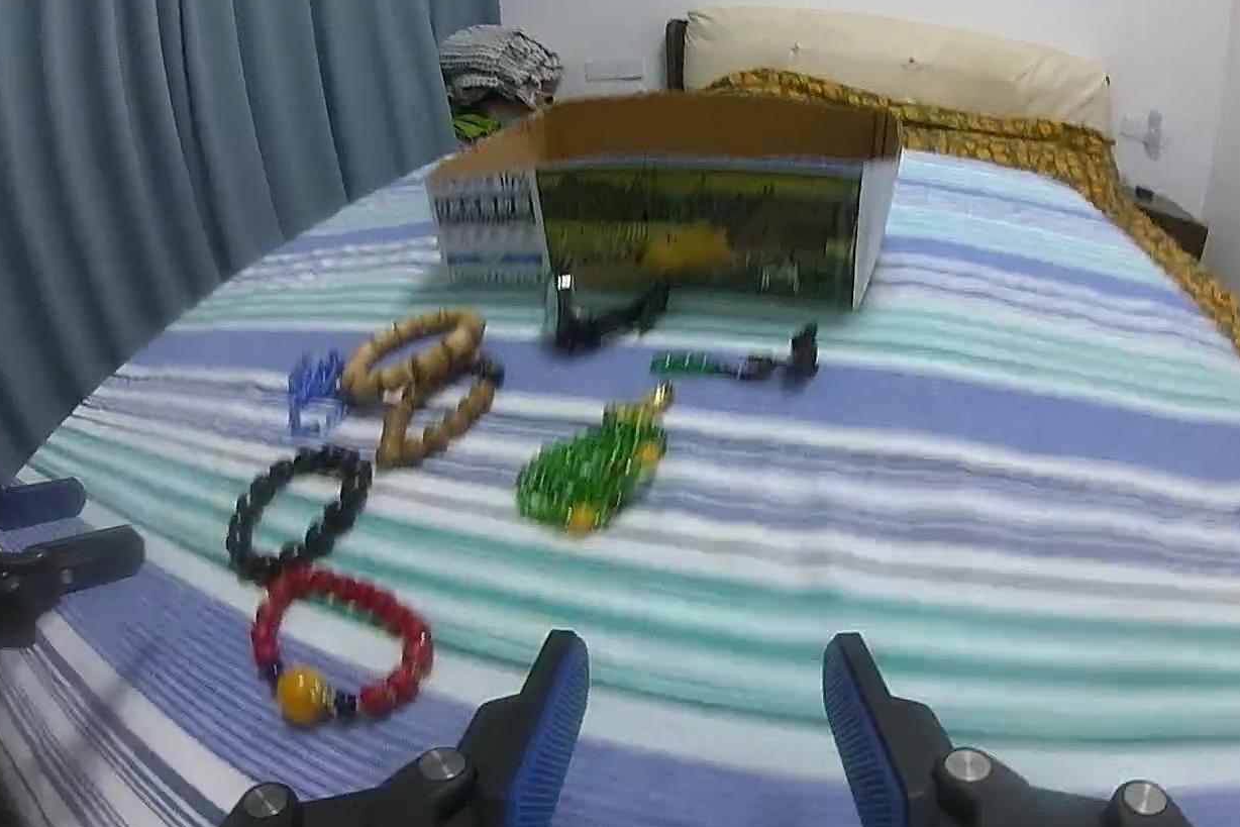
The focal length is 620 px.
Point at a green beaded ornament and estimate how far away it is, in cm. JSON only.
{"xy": [588, 477], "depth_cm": 22.3}
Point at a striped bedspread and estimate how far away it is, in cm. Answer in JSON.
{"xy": [1075, 536], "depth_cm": 20.0}
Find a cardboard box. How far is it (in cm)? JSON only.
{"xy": [733, 194], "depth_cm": 30.1}
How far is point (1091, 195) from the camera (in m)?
1.586
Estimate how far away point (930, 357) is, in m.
0.292
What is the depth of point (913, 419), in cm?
25.4
